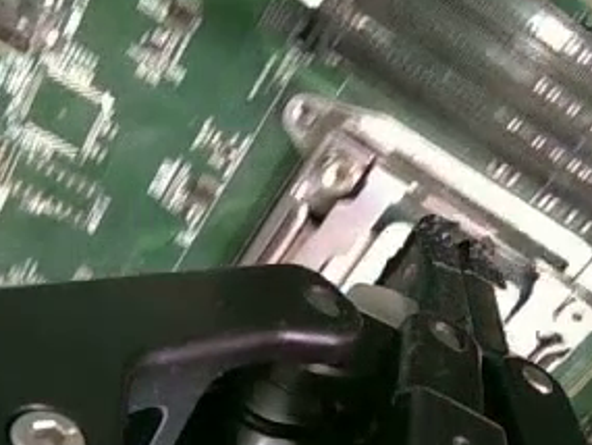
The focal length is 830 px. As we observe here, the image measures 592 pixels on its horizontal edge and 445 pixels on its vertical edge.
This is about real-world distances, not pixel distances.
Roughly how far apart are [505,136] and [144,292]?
11.2cm

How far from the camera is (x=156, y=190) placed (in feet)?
0.659

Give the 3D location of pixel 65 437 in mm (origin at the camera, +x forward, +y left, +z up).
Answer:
(71, 20, -19)

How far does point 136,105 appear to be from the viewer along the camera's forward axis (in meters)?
0.192

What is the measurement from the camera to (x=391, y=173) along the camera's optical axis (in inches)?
7.37

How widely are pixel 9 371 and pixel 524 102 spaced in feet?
0.440

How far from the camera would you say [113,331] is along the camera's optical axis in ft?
0.286

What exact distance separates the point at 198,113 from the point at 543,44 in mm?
76

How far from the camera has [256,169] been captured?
0.196 metres

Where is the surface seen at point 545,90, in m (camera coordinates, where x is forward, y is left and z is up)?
(0.178, -0.054, 0.028)

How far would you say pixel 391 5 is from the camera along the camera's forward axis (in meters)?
0.173

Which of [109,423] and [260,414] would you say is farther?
[260,414]

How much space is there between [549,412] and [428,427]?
32 mm

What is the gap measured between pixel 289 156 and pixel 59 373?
0.394 feet

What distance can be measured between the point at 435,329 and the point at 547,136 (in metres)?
0.080

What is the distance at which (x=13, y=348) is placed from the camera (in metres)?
0.079

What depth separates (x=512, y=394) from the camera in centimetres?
11.3

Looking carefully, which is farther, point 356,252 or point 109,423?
point 356,252

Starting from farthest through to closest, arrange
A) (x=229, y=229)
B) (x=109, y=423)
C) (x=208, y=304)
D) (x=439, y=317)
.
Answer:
(x=229, y=229) > (x=439, y=317) > (x=208, y=304) > (x=109, y=423)

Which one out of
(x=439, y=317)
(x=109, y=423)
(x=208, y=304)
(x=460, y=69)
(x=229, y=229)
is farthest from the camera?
(x=229, y=229)

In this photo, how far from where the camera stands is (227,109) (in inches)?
7.48

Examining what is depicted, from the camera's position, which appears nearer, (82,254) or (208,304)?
(208,304)

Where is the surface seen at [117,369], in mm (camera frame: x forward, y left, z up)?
(82, 18, -15)
